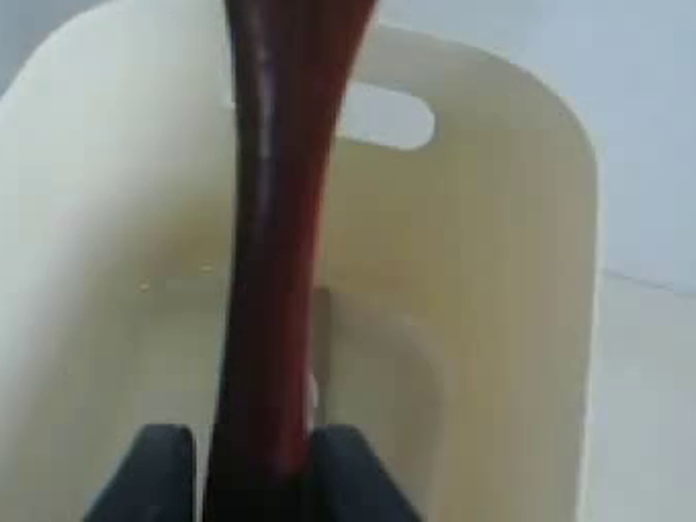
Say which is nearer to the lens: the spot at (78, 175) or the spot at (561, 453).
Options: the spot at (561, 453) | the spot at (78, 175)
the spot at (561, 453)
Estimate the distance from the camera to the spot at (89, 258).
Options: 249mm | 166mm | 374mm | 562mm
374mm
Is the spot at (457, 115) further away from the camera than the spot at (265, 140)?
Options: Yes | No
Yes
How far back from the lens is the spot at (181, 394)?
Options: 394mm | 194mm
394mm
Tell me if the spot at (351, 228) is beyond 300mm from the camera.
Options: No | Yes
Yes
